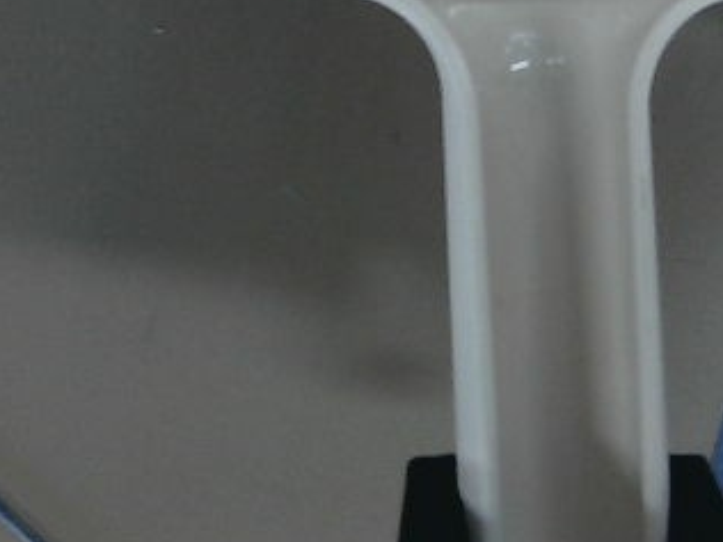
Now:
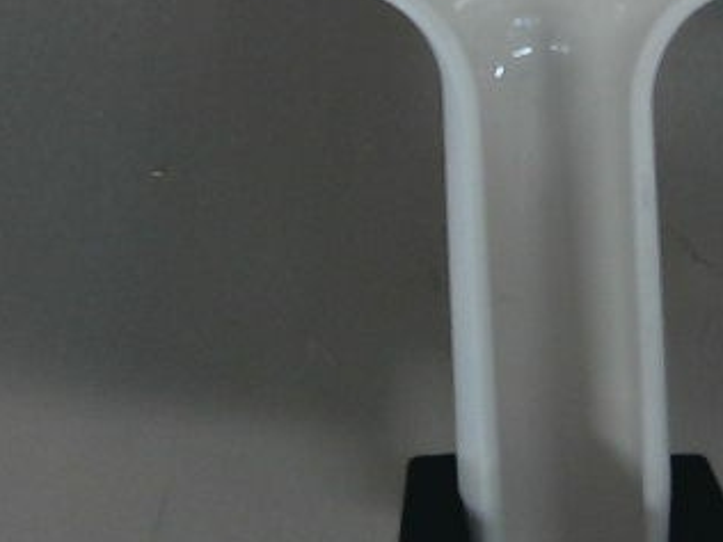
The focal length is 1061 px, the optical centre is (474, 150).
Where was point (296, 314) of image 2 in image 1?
[273, 161]
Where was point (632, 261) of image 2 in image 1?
moved
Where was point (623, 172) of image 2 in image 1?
moved
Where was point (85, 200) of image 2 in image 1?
[94, 51]
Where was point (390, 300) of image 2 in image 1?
[355, 153]
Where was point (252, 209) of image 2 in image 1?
[239, 67]
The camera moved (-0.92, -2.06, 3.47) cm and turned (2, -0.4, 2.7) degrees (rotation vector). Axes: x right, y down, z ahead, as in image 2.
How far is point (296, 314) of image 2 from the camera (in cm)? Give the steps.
In image 1: (273, 161)
Lens distortion: small
With the camera's turn undone = (273, 161) rotated by (-2, 0.4, -2.7) degrees = (282, 207)
Shift in y = 207 - 314 = -107 px
Pixels from centre = 207 - 150 = 57 px
Depth = (focal length × move down - pixels from centre × move ahead) / shift = (1061 × (-2.06) - 57 × 3.47) / (-107) = (-2185.66 - 197.79) / (-107) = -2383.45 / (-107) = 22.3 cm
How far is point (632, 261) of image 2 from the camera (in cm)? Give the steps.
In image 1: it moved, so can't triangulate
Depth by eye ≈ 14.3 cm
